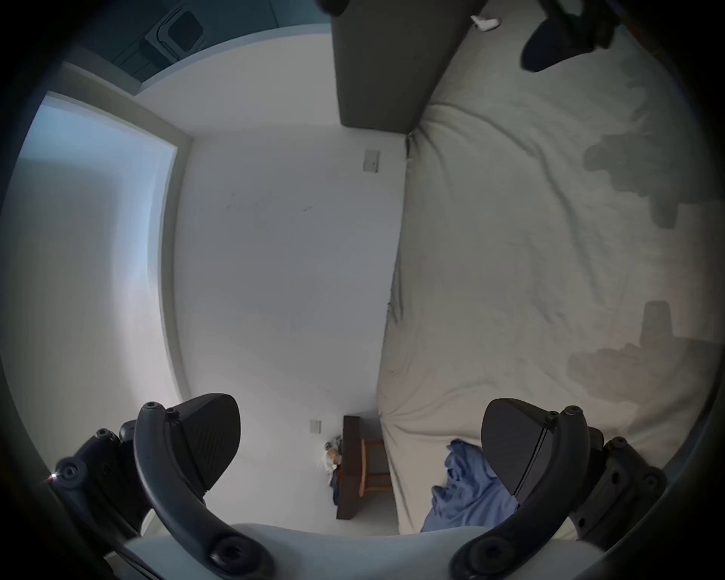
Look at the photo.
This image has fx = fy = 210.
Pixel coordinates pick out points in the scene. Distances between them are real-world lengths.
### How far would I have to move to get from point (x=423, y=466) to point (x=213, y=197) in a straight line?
2.06 metres

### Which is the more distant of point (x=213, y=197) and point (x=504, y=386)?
Point (x=213, y=197)

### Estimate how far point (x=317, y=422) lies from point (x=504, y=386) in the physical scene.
1.80 metres

